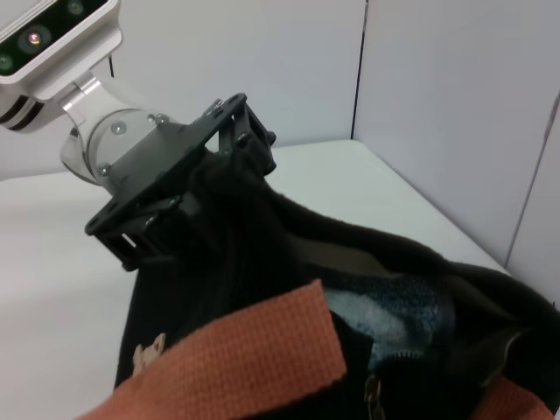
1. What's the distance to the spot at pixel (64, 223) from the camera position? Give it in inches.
27.2 inches.
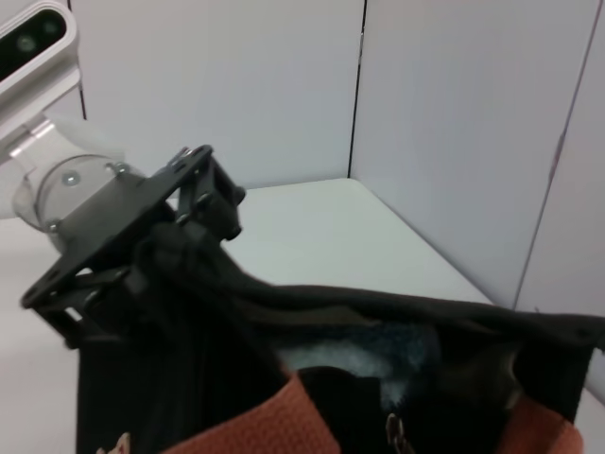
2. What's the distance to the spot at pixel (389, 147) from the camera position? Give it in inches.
32.3 inches.
